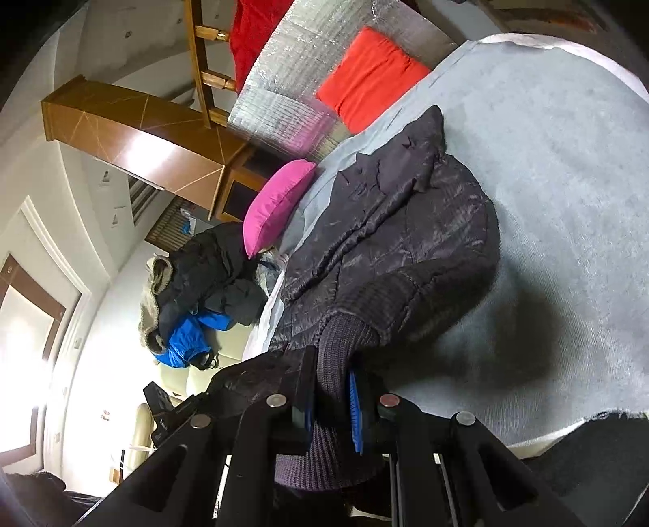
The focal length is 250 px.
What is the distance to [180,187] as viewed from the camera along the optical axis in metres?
1.191

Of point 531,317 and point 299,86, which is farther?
point 299,86

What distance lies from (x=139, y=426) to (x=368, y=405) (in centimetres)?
168.9

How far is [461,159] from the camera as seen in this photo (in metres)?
0.283

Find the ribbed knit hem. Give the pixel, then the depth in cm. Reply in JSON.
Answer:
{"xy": [341, 349], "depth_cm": 10.6}

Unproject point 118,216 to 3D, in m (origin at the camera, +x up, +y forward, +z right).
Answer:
(1.072, 2.791, -3.300)

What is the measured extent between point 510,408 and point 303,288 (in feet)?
1.356

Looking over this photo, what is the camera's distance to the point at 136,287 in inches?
131.12

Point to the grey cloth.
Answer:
(568, 170)

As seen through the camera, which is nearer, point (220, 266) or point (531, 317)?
point (531, 317)

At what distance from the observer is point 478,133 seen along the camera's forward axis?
0.867 feet

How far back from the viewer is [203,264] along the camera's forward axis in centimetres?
91.9

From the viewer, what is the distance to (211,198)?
4.046 feet

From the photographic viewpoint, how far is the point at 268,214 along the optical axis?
2.730 ft

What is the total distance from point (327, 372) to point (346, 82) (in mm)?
1064

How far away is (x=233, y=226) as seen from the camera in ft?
3.391

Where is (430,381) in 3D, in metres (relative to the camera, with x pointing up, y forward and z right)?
(-0.088, 0.202, 0.092)

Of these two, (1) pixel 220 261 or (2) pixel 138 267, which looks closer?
(1) pixel 220 261

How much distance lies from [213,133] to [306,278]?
1164 mm
